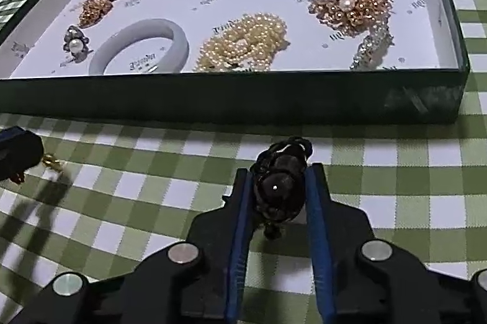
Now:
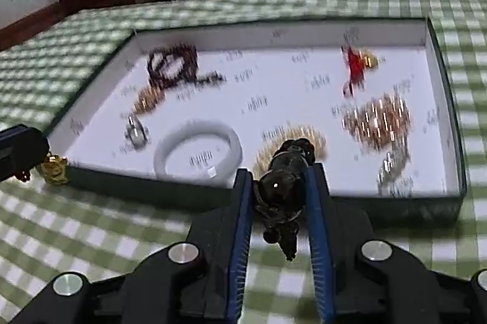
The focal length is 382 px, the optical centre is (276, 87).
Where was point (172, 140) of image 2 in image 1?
[114, 45]
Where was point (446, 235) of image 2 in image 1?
[446, 134]
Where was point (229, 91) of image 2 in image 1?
out of view
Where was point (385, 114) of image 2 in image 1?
out of view
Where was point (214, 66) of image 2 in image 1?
out of view
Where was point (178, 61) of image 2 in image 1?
out of view
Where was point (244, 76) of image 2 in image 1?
out of view
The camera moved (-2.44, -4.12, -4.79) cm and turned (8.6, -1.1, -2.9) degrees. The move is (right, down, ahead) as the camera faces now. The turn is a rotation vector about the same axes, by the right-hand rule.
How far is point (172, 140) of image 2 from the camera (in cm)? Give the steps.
In image 1: (114, 45)
Lens distortion: too large to triangulate
Depth ≈ 30.3 cm
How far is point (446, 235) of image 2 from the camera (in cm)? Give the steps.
In image 1: (446, 134)
Lens distortion: too large to triangulate
Depth ≈ 20.2 cm
